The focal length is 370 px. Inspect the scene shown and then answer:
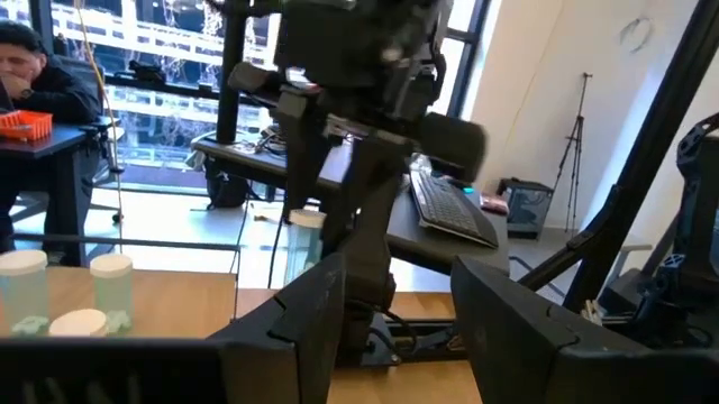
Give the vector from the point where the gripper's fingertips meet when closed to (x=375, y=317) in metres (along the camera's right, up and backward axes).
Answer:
(0.012, -0.162, -0.484)

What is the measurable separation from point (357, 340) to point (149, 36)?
9.356 ft

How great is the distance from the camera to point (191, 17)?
255.7cm

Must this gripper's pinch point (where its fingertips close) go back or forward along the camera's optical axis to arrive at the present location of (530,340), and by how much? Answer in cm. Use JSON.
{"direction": "back", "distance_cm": 4.9}

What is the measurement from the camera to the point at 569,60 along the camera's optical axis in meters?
2.313

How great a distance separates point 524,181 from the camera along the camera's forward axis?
2.601 metres

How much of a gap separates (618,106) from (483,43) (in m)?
1.056

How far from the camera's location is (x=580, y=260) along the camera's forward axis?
1.756 ft

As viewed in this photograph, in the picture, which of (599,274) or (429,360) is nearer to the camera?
(599,274)

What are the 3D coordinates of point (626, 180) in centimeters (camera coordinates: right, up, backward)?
(32.4, 3.2, -44.2)

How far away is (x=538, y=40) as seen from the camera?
88.85 inches

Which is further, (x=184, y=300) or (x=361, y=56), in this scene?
(x=184, y=300)

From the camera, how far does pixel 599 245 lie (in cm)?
49.1

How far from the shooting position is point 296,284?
0.079m

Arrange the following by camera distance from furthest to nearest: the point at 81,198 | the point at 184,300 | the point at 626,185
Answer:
the point at 81,198, the point at 626,185, the point at 184,300

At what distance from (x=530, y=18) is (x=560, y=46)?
0.273 metres

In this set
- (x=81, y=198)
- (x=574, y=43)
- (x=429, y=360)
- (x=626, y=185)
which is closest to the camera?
(x=626, y=185)

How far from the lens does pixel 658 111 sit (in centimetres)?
38.9

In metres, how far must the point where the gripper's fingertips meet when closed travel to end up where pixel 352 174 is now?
0.144

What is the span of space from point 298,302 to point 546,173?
2.872m

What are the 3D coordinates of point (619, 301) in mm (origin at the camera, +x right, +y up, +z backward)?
(488, -181, -683)

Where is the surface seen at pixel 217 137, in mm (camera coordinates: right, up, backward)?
(-283, 134, -708)

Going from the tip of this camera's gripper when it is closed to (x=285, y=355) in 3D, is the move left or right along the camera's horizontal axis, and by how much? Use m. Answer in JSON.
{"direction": "left", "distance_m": 0.021}

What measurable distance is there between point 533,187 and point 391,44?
268.5 centimetres

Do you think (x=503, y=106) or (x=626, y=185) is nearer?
(x=626, y=185)

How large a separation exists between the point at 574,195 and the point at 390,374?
2.655m

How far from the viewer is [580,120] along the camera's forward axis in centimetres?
248.1
